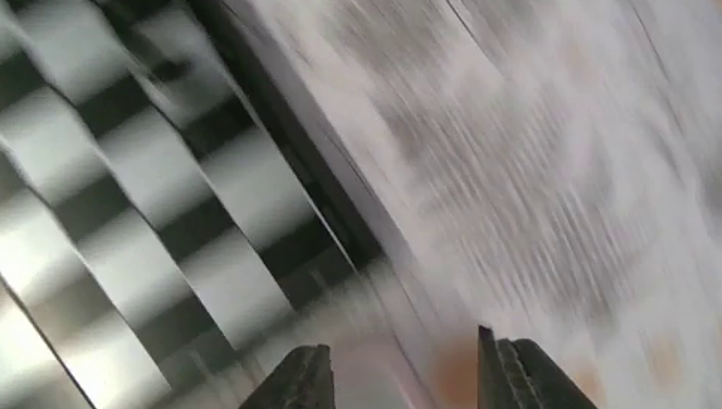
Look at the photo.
| point 575,163 distance from viewpoint | 301 mm |
| point 424,111 observed depth | 298 mm |
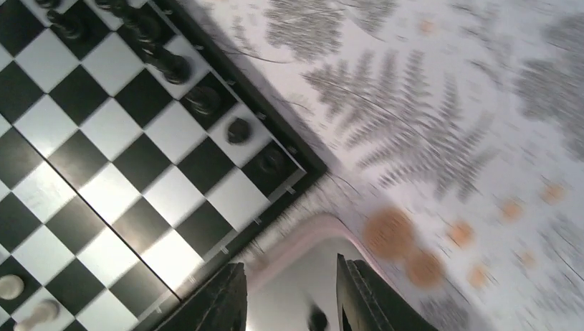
| point 179,92 distance from viewpoint | 212 mm |
| point 415,112 observed depth | 233 mm |
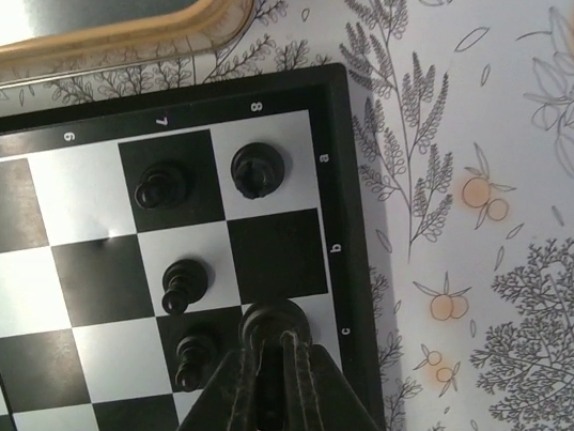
| point 186,42 distance from viewpoint | 156 mm |
| point 113,39 observed depth | 108 mm |
